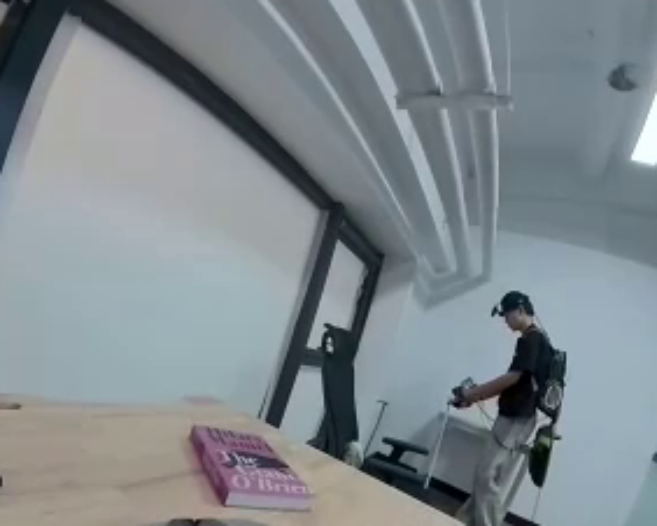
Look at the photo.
Operator: Find the distance between point (x=255, y=361) and the camera. Measure in feet. Answer in a sentence.
Robot: It's 5.8 feet away.
Operator: I'm checking: point (x=175, y=157) further than 6 feet from the camera?
Robot: No.
Operator: Tell me which of point (x=408, y=329) and point (x=290, y=126) sits nearer to the lens. Tell me briefly.
Robot: Point (x=290, y=126), it seems.
Operator: Which one is less deep in the scene, point (x=115, y=327) or point (x=411, y=420)? Tell me briefly.
Robot: Going with point (x=115, y=327).
Operator: Next, the distance between point (x=175, y=157) and point (x=117, y=208). Measure in feet. Tell me briefly.
Robot: Best guess: 1.0 feet.
